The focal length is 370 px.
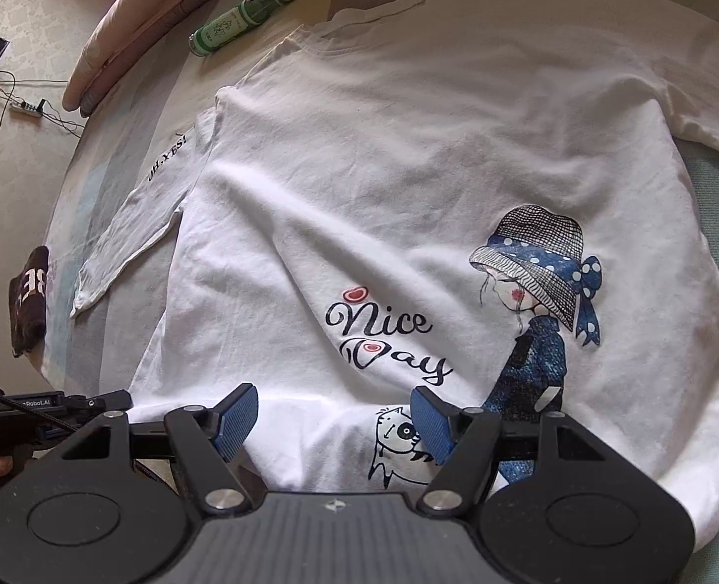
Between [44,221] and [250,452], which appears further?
[44,221]

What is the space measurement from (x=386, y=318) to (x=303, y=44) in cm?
31.9

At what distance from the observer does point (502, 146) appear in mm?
197

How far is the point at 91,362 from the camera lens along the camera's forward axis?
0.451 m

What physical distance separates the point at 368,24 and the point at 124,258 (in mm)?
422

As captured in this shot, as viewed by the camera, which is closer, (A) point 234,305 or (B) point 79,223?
(A) point 234,305

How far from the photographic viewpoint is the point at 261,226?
289mm

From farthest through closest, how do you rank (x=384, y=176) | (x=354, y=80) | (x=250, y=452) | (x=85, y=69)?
1. (x=85, y=69)
2. (x=354, y=80)
3. (x=384, y=176)
4. (x=250, y=452)

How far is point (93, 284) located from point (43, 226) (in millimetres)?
1398

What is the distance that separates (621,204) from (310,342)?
20.5 cm

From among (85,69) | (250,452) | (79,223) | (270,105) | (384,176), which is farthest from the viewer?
(85,69)

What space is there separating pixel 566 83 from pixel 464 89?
0.233 ft

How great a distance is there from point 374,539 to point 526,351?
14.6cm

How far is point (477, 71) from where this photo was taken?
21.5 cm

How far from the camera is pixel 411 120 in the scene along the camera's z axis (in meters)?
0.236

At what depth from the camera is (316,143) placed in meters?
0.281

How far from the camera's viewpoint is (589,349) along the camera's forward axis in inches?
5.99

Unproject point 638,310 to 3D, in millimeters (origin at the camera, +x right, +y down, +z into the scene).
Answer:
(136, 7, 142)

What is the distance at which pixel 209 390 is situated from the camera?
28.1cm

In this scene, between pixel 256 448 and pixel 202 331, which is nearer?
pixel 256 448

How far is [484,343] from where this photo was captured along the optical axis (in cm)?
18.3

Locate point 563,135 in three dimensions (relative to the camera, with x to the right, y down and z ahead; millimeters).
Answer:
(119, -91, 177)

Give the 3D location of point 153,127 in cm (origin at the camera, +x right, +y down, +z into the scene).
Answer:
(-34.2, -28.4, 51.1)
